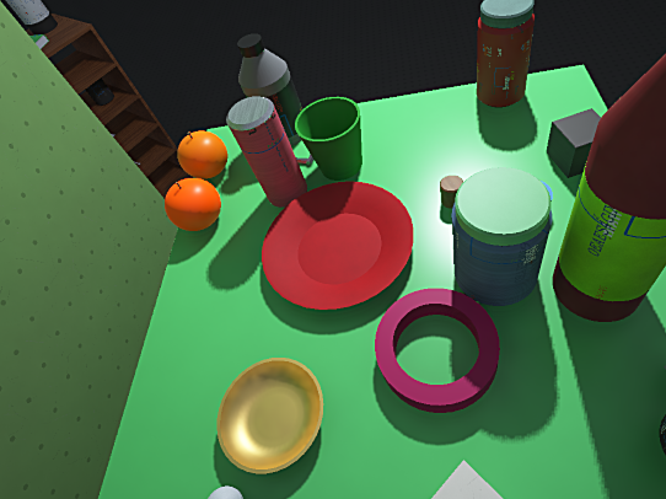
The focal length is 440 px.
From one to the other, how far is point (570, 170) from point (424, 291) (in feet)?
0.727

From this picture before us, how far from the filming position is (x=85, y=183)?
664 mm

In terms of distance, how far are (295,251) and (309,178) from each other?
118 mm

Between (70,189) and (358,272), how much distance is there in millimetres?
439

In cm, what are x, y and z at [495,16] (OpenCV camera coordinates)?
(18.2, -25.9, 47.6)

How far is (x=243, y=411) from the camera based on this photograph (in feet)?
1.373

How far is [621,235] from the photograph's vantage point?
0.958 feet

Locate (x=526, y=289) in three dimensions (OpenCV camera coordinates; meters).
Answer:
(0.177, 0.036, 0.397)

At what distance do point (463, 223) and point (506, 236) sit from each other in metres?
0.035

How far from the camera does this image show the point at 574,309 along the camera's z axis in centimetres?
39.2

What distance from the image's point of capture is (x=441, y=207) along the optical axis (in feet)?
1.648

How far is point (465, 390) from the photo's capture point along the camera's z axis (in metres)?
0.361

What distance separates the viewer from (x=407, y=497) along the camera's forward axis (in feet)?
1.152

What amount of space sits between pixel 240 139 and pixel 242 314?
0.187 metres

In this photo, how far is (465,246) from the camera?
1.194 ft

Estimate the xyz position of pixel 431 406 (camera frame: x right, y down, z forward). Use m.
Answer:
(0.082, 0.129, 0.365)

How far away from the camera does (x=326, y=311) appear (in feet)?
1.517
